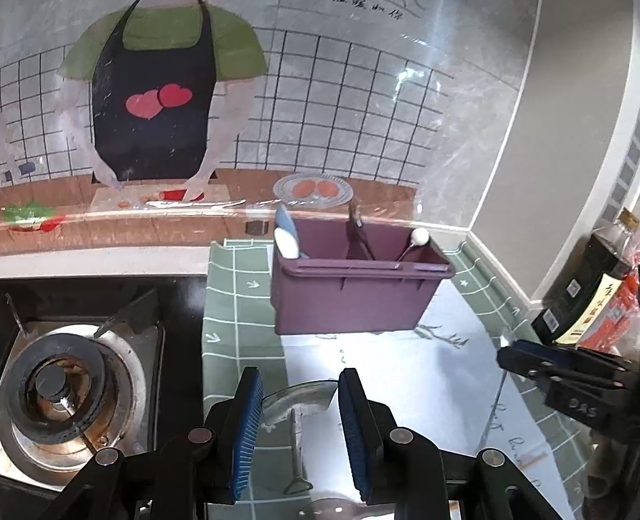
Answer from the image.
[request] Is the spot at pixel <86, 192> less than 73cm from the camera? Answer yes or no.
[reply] yes
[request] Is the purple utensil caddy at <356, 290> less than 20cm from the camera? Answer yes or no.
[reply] no
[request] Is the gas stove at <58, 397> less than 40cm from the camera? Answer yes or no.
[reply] yes
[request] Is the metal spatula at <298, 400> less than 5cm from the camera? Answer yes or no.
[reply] no
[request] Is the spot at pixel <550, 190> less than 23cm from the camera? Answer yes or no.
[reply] no
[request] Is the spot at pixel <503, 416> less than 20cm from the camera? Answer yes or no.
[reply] no
